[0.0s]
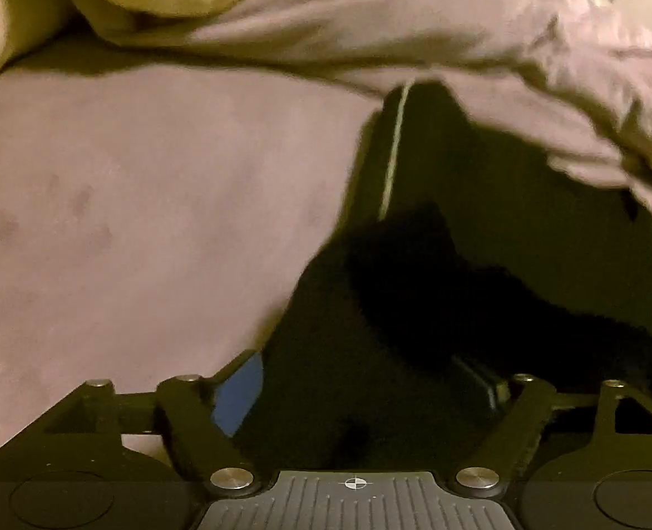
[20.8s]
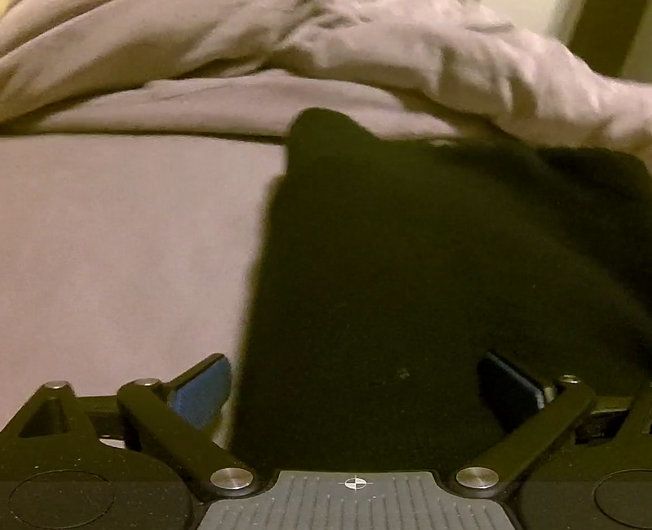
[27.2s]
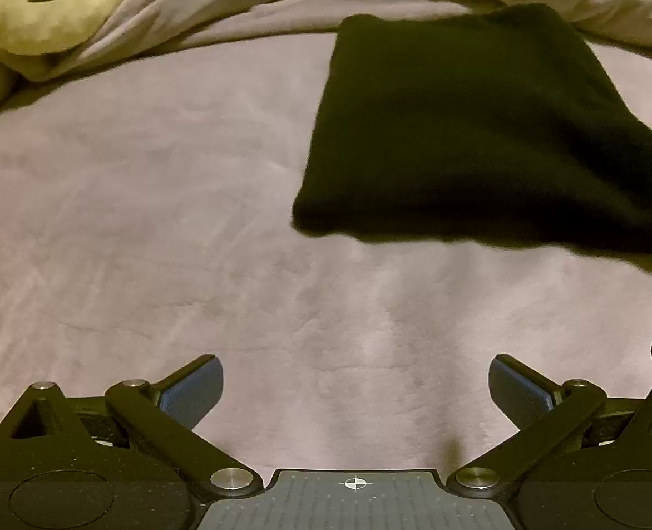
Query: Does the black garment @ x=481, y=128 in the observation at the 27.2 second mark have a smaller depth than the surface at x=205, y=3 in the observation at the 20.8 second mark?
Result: yes
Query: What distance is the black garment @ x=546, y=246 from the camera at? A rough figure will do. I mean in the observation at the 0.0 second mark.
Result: 13in
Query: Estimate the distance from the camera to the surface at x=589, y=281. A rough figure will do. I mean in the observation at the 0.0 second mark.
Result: 12in
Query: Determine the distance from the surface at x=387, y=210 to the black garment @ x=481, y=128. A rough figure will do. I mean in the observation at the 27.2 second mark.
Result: 3in
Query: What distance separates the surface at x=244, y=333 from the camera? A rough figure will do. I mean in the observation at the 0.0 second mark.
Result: 9in
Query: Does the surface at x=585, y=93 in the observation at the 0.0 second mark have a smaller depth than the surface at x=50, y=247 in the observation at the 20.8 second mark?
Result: no
